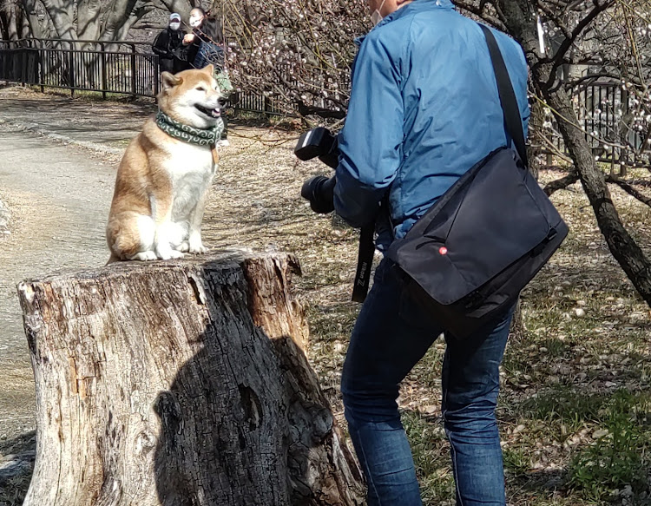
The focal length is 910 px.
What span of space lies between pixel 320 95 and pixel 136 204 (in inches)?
192

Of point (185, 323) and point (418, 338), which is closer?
point (418, 338)

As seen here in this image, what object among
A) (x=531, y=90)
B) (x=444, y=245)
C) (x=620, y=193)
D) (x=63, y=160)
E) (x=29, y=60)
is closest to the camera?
(x=444, y=245)

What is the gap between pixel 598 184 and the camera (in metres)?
4.74

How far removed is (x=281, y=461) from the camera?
3891 mm

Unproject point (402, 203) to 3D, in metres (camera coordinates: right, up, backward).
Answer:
(0.24, 0.15, -2.83)

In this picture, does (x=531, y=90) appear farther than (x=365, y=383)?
Yes

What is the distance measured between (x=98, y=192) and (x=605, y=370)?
29.3 feet

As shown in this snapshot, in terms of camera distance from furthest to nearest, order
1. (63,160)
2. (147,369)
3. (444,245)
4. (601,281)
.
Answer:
(63,160) > (601,281) > (147,369) > (444,245)

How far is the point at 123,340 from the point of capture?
3.79 metres

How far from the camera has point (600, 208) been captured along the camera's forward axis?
4.74 meters

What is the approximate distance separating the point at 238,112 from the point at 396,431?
55.0 feet

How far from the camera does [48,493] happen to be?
12.4ft

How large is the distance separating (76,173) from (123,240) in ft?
33.8

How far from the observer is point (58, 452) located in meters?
3.79

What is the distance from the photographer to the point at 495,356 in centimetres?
304

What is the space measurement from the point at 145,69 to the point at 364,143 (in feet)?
67.9

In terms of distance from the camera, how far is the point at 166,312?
12.6 ft

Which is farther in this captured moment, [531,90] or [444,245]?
[531,90]

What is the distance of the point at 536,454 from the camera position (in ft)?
15.2

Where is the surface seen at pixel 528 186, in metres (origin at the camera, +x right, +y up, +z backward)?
(0.64, 0.21, -2.88)

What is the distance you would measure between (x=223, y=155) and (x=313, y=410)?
11867 millimetres

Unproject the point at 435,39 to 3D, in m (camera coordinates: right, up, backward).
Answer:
(0.33, 0.65, -2.76)
